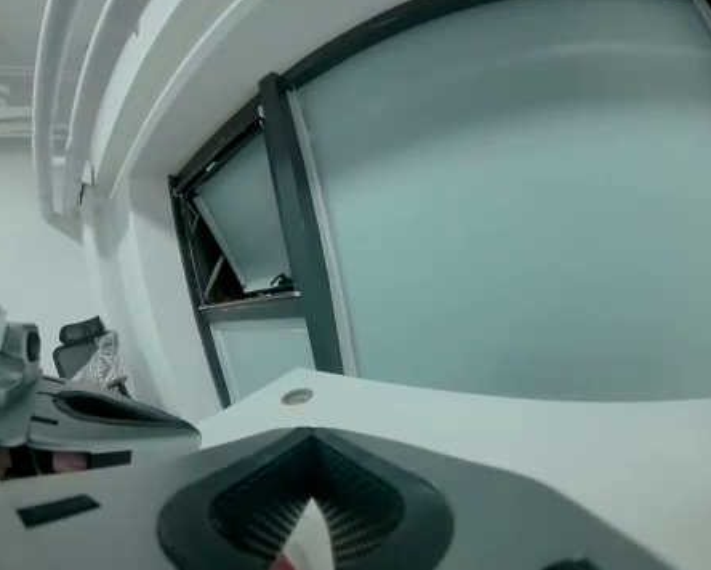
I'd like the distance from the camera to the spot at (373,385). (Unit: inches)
17.8 in
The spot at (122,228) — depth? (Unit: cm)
108.4 cm
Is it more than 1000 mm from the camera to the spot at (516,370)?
no
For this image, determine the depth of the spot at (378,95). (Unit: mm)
698 mm
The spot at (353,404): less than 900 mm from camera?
yes
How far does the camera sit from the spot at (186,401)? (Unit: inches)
44.1 in
